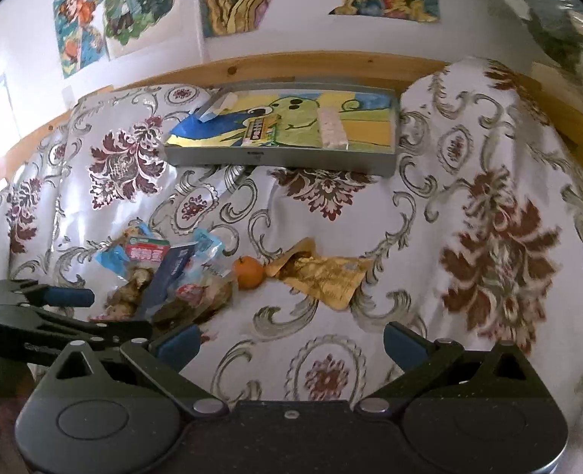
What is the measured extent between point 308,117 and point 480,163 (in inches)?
12.10

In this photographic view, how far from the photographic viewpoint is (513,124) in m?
0.236

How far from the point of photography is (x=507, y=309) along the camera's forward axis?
0.177 metres

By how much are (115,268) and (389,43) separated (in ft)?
2.167

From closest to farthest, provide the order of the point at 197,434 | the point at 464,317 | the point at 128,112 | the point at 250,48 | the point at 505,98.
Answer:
1. the point at 197,434
2. the point at 464,317
3. the point at 505,98
4. the point at 128,112
5. the point at 250,48

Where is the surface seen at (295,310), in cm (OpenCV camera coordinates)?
(0.4, 7.1, 26.9)

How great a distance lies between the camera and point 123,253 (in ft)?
1.082

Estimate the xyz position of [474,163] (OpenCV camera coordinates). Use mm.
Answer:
(210, -88, 270)

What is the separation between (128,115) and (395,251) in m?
0.517

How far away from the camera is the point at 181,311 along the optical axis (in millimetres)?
252

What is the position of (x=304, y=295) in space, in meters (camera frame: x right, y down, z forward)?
(0.013, 0.059, 0.284)

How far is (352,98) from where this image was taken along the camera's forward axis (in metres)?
0.496

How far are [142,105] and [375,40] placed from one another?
49.6 cm

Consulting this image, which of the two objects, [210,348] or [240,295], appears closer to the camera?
[210,348]

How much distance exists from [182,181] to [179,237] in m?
0.120

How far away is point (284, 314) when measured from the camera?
10.45 inches

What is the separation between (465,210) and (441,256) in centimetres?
6.6

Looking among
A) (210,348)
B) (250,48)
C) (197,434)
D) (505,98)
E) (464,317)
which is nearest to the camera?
(197,434)

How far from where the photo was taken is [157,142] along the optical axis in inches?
17.19

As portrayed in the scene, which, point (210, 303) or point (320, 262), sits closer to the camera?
point (210, 303)

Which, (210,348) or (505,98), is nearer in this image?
(210,348)

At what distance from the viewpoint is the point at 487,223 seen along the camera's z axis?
0.218 metres

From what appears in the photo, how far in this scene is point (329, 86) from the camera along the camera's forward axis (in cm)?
50.8
